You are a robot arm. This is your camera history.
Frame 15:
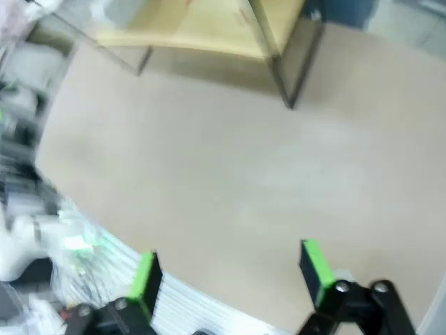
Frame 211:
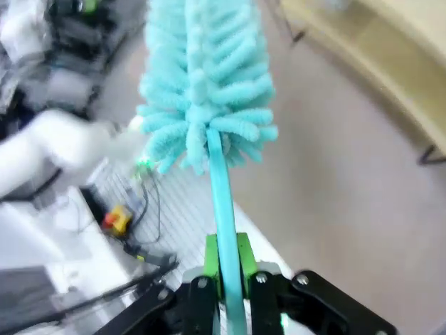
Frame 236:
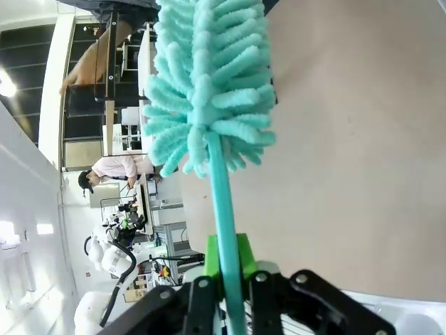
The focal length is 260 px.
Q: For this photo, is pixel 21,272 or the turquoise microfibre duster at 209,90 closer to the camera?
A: The turquoise microfibre duster at 209,90 is in front.
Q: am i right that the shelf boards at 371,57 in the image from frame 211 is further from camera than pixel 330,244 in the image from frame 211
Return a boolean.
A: False
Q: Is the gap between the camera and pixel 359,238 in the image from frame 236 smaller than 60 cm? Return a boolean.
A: True
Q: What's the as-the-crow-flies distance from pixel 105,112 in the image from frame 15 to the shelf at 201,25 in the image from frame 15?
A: Roughly 42.7 cm in a straight line.
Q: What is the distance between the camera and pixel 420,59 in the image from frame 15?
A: Its depth is about 35.7 cm.
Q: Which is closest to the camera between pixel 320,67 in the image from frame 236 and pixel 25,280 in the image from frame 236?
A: Closer: pixel 320,67 in the image from frame 236
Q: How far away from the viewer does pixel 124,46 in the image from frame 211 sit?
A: Its depth is about 211.5 cm.
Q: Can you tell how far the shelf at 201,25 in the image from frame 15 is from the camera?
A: About 36.0 cm from the camera.
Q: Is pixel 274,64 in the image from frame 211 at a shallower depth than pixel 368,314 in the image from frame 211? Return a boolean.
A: False
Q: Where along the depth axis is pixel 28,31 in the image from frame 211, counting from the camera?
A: Pixel 28,31 in the image from frame 211 sits about 141.2 cm away.
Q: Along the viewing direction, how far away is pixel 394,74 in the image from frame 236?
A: Maybe 28.3 cm.
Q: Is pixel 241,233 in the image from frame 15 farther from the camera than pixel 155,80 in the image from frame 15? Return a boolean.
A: False
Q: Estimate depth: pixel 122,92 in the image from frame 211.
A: 209.1 cm, roughly.
